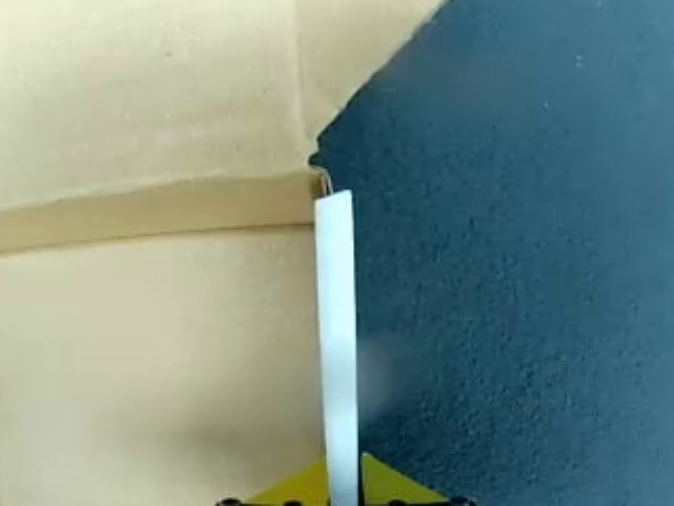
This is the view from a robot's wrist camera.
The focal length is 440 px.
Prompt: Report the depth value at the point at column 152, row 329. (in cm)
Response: 10.0 centimeters.

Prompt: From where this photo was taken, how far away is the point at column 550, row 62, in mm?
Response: 112 millimeters.

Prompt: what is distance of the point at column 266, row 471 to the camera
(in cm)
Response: 9.9 centimeters.

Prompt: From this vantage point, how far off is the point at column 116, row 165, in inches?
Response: 4.0 inches.

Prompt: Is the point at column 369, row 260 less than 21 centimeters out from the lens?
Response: Yes.

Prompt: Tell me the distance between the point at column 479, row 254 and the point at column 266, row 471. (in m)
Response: 0.077 meters.

